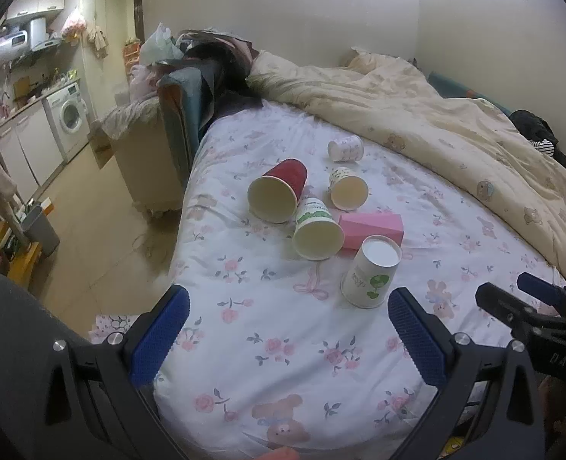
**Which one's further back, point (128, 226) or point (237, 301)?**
point (128, 226)

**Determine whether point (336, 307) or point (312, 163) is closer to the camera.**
point (336, 307)

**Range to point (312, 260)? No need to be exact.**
approximately 35 centimetres

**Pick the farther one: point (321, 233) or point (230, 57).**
point (230, 57)

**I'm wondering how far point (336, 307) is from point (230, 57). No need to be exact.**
approximately 120 centimetres

